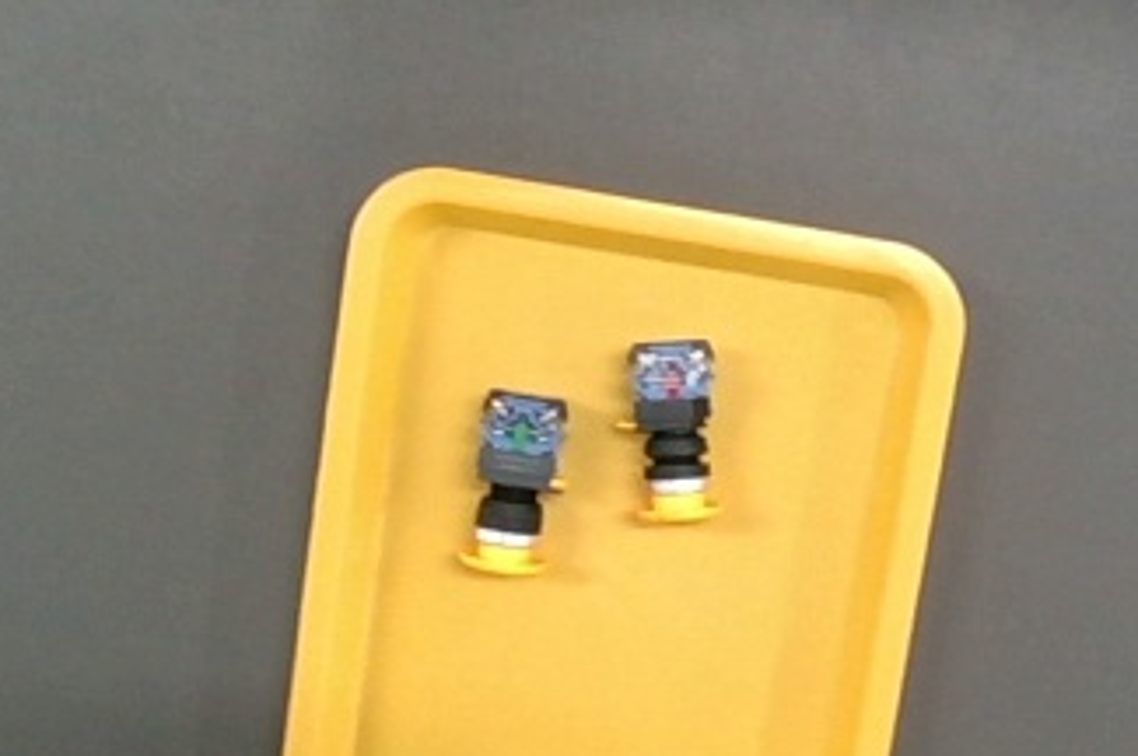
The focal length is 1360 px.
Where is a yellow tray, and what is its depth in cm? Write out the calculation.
Pixel: (621, 750)
Edge pixels: (313, 528), (912, 620)
Apparent size = sqrt((912 - 313)^2 + (620 - 528)^2) = 606 px
True size ≈ 26.7 cm
Distance from the camera = focal length * true size / apparent size = 1360 * 26.7 / 606 = 59.9 cm
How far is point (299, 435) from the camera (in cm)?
61.3
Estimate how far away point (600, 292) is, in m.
0.608
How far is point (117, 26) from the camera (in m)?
0.590
